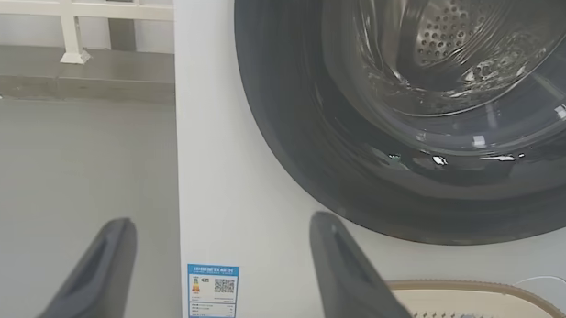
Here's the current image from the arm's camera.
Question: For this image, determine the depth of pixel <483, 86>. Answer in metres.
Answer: Looks like 0.527 metres.

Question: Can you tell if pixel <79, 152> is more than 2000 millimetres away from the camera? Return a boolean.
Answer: false

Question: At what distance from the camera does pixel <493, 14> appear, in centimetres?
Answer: It's roughly 48.8 centimetres from the lens.

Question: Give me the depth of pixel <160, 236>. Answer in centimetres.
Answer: The depth is 80.3 centimetres.

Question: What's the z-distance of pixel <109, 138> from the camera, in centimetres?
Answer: About 110.1 centimetres.

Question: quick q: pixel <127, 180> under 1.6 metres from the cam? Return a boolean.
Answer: true

